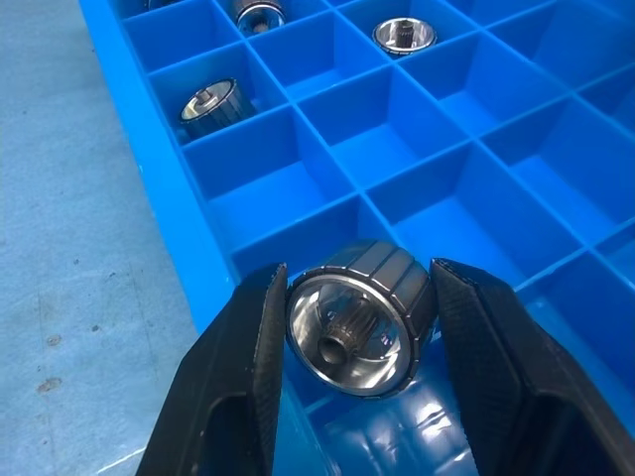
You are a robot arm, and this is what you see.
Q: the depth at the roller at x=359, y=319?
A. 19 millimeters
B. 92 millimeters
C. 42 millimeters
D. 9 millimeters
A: B
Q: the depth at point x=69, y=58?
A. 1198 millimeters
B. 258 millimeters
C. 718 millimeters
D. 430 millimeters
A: B
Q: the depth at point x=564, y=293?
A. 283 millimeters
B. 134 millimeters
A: B
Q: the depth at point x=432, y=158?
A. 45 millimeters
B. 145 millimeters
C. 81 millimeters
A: B
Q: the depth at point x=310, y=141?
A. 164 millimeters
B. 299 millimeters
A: A
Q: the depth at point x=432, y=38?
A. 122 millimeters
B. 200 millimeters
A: B
